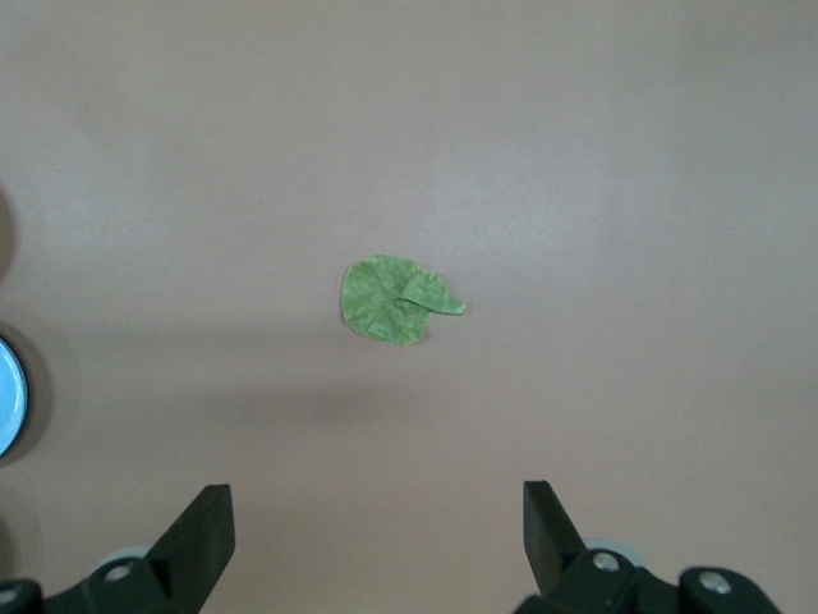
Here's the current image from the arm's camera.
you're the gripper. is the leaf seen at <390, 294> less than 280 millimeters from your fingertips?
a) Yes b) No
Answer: b
